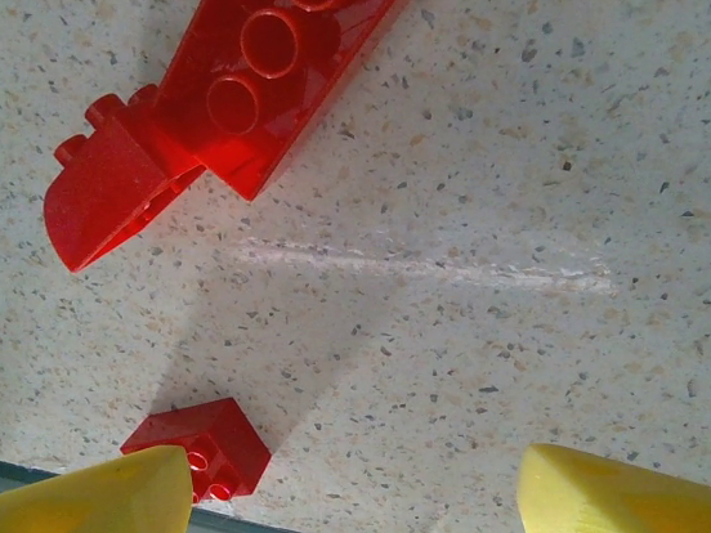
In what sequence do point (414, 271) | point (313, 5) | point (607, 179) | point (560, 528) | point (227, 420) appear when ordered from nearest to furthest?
point (560, 528) → point (313, 5) → point (607, 179) → point (414, 271) → point (227, 420)

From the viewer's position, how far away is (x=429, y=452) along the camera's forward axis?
176 mm

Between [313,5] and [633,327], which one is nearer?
[313,5]

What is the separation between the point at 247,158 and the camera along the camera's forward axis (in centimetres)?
11.6

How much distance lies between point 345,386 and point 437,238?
0.064 meters

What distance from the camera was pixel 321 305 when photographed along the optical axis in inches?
6.24

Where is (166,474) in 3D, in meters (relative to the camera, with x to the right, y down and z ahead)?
(-0.031, 0.034, 0.080)

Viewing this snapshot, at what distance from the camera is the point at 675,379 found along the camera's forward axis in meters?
0.139

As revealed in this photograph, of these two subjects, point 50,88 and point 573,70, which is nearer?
point 573,70

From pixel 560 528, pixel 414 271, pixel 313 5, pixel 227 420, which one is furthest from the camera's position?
pixel 227 420

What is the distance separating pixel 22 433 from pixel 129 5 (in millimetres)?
214

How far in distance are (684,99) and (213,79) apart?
0.101 m

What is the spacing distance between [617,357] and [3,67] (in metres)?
0.197

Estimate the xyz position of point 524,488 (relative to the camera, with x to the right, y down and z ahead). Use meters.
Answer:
(0.031, 0.040, 0.090)

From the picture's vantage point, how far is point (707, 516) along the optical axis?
0.065 meters

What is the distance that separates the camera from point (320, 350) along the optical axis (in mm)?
167

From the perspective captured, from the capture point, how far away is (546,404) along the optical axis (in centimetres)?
15.4

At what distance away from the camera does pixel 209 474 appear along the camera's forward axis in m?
0.181

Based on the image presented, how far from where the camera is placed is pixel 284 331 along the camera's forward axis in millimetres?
167

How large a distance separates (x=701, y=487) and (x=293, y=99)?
0.325ft

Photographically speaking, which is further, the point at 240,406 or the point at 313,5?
the point at 240,406

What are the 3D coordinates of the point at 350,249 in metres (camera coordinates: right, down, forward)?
(-0.001, -0.005, 0.146)
